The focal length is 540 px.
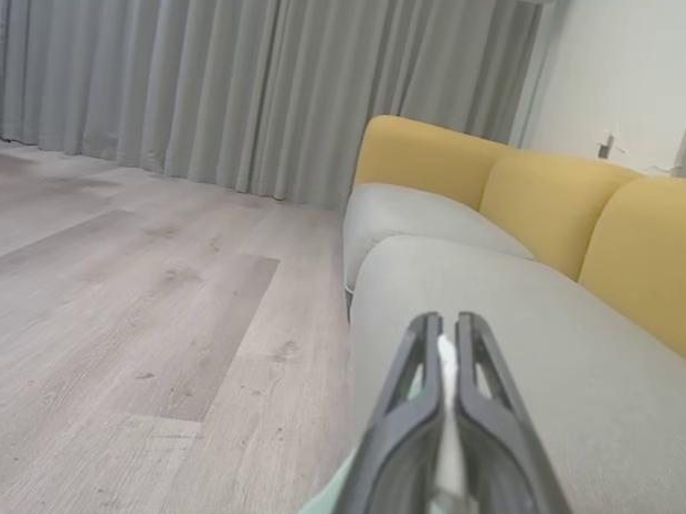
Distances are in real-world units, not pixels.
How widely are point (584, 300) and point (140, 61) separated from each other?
3.16 m

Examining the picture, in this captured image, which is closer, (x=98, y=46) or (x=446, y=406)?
(x=446, y=406)

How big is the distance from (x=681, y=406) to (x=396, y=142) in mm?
2163

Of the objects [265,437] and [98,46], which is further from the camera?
[98,46]

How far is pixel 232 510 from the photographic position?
0.85 meters

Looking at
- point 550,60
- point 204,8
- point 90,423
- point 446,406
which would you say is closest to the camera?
point 446,406

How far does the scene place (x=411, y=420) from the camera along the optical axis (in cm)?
7.6

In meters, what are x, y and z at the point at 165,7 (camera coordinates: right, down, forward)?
(-0.996, -1.431, 3.366)

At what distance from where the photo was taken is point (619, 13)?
7.301ft

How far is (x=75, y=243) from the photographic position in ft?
6.45

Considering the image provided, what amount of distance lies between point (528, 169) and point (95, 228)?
1.65 meters

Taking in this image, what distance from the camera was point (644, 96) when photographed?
187.9 cm

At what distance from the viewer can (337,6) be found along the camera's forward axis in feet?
10.99

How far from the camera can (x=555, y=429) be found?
20.19 inches

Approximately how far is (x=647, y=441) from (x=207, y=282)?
1.51 meters

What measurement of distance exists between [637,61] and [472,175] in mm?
901

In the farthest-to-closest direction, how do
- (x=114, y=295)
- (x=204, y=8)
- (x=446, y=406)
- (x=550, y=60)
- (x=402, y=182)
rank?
(x=204, y=8) > (x=550, y=60) > (x=402, y=182) > (x=114, y=295) > (x=446, y=406)

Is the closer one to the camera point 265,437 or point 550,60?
point 265,437

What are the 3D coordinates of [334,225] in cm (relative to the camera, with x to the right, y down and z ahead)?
(-3.9, -17.3, 306.4)

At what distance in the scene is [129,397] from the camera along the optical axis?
111.2 cm

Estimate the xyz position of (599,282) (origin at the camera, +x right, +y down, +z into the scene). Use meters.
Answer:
(0.678, 0.067, 1.340)

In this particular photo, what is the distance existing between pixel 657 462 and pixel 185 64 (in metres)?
3.46

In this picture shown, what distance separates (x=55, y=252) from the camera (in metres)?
1.84
